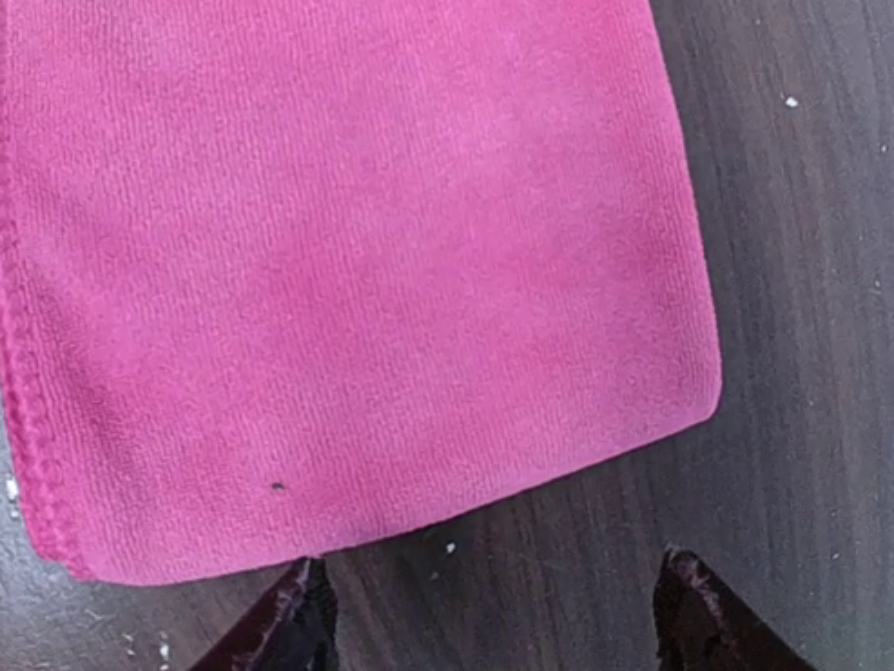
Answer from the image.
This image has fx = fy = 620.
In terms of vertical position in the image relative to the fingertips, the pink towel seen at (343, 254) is further up.
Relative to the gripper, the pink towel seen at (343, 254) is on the left.
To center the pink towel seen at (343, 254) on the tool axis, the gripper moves 1.1 in left and 1.7 in up.
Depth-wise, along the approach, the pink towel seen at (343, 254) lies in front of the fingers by 1.5 in.
